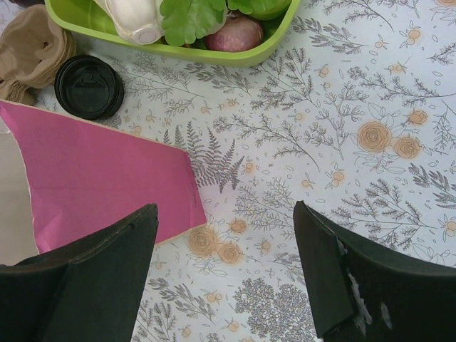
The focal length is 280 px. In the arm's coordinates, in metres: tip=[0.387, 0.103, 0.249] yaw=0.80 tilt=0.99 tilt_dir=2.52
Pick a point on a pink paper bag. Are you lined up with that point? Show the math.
Pink paper bag: at (92, 172)
Where the gripper would land, going straight down: (266, 206)
Offset right in the picture ~ -0.099 m
Offset up in the picture ~ 0.024 m
Picture right, in the arm's axes = (cos(yaw), sin(yaw)) = (cos(0.80), sin(0.80)) = (0.697, 0.717)
Picture up, in the arm's axes = (-sin(yaw), cos(yaw)) = (-0.717, 0.697)
Move = offset right * picture right + offset up * picture up = -0.099 * (0.697, 0.717) + 0.024 * (-0.717, 0.697) = (-0.086, -0.054) m
New position = tip + move = (0.387, 0.103) + (-0.086, -0.054) = (0.301, 0.049) m
Distance to move = sqrt((-0.086)**2 + (-0.054)**2) = 0.102 m
Lined up (within 0.02 m)? 0.102 >= 0.02, so no
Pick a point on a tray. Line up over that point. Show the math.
Tray: at (78, 16)
Where the gripper would land, going straight down: (266, 206)
Offset right in the picture ~ -0.279 m
Offset up in the picture ~ 0.289 m
Picture right, in the arm's axes = (cos(yaw), sin(yaw)) = (cos(0.80), sin(0.80)) = (0.697, 0.717)
Picture up, in the arm's axes = (-sin(yaw), cos(yaw)) = (-0.717, 0.697)
Move = offset right * picture right + offset up * picture up = -0.279 * (0.697, 0.717) + 0.289 * (-0.717, 0.697) = (-0.402, 0.001) m
New position = tip + move = (0.387, 0.103) + (-0.402, 0.001) = (-0.015, 0.104) m
Distance to move = sqrt((-0.402)**2 + 0.001**2) = 0.402 m
Lined up already (within 0.02 m)? 0.402 >= 0.02, so no
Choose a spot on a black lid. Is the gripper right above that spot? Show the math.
Black lid: at (89, 87)
Where the gripper would land, going straight down: (266, 206)
Offset right in the picture ~ -0.262 m
Offset up in the picture ~ 0.178 m
Picture right, in the arm's axes = (cos(yaw), sin(yaw)) = (cos(0.80), sin(0.80)) = (0.697, 0.717)
Picture up, in the arm's axes = (-sin(yaw), cos(yaw)) = (-0.717, 0.697)
Move = offset right * picture right + offset up * picture up = -0.262 * (0.697, 0.717) + 0.178 * (-0.717, 0.697) = (-0.310, -0.064) m
New position = tip + move = (0.387, 0.103) + (-0.310, -0.064) = (0.077, 0.039) m
Distance to move = sqrt((-0.310)**2 + (-0.064)**2) = 0.317 m
Lined up (within 0.02 m)? 0.317 >= 0.02, so no
